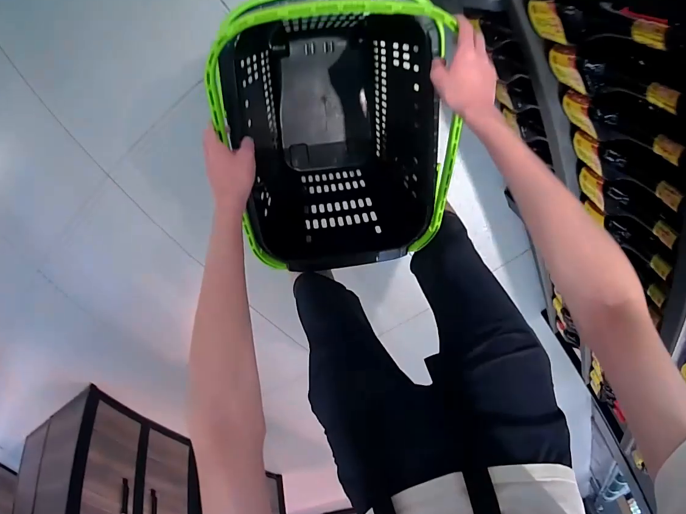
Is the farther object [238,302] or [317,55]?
[317,55]

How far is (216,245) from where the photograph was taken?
0.39m

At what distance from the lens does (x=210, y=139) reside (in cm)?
46.8

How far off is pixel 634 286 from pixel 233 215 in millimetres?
408

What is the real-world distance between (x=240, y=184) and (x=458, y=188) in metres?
0.97

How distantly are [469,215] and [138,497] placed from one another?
7.047 ft

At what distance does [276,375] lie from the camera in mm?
2244

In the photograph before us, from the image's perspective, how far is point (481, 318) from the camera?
1.740 ft

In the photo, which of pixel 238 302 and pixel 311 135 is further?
pixel 311 135

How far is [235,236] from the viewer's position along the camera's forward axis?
1.324 feet

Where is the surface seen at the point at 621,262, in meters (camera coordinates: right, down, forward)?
(0.238, 0.004, 0.256)

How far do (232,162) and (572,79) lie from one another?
0.52 metres

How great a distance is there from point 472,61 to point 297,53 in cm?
63.5

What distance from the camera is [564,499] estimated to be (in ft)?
1.10

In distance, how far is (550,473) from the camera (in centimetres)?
37.2

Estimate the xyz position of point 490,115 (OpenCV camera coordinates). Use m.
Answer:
(0.154, -0.152, 0.354)

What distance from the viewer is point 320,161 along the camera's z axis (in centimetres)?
101.0

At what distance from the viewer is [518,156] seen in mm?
336

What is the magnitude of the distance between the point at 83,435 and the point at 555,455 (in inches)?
78.37

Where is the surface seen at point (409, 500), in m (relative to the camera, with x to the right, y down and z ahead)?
(0.080, 0.317, 0.405)
